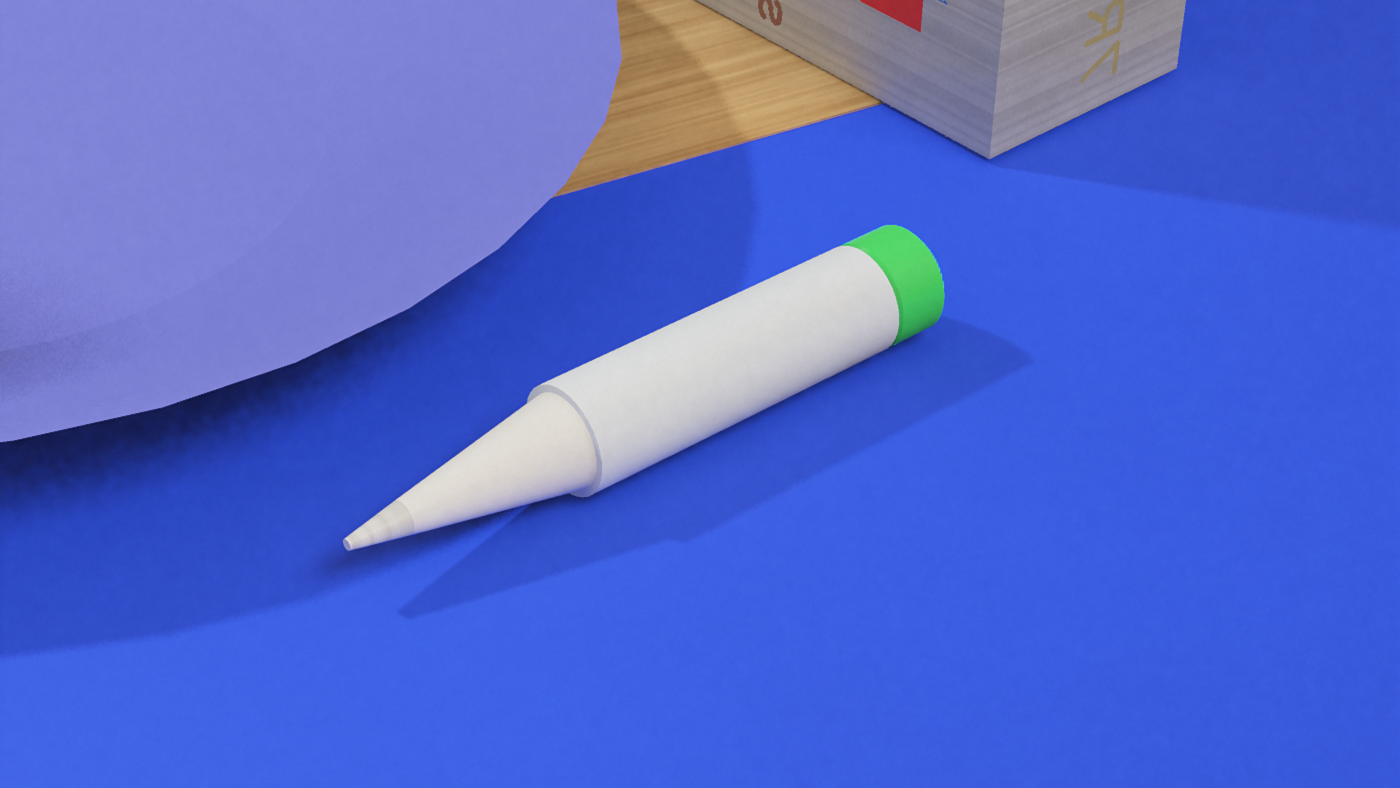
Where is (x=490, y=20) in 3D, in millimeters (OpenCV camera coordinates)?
(-36, -65, 508)

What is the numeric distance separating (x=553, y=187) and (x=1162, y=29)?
13.2cm

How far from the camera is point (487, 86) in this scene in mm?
491

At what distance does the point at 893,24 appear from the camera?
50.8cm

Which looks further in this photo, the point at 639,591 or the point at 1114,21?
the point at 1114,21

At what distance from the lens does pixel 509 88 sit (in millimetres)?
487

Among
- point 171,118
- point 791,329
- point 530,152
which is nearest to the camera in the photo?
point 791,329

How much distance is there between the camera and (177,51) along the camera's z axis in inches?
20.46

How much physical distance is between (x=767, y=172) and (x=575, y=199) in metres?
0.03

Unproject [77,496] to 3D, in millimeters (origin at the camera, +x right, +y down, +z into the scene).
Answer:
(-90, 15, 422)

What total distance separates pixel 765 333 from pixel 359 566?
0.07 m

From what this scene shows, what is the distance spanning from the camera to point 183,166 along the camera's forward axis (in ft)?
1.60

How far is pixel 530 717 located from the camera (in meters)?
0.39

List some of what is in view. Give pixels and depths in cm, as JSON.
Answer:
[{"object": "marker", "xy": [682, 383], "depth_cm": 42.3}]

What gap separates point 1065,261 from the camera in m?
0.48

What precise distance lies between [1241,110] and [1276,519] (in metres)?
0.12

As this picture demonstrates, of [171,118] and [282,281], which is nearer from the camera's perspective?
[282,281]

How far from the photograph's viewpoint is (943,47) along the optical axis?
501 mm
